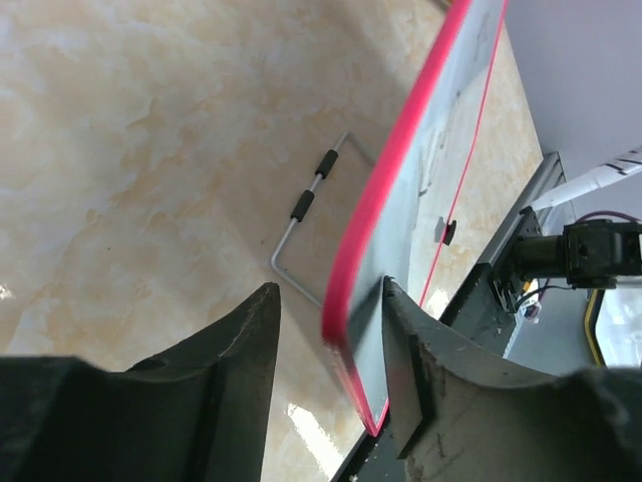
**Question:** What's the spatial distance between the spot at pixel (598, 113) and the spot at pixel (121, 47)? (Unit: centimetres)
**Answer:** 76.1 centimetres

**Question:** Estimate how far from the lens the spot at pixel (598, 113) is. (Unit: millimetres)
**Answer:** 684 millimetres

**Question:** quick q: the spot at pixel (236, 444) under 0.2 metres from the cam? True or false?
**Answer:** true

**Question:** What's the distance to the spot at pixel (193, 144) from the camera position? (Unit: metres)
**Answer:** 0.259 metres

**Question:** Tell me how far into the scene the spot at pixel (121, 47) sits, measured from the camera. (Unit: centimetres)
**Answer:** 23.3 centimetres

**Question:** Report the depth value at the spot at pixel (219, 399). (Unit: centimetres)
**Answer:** 7.0 centimetres

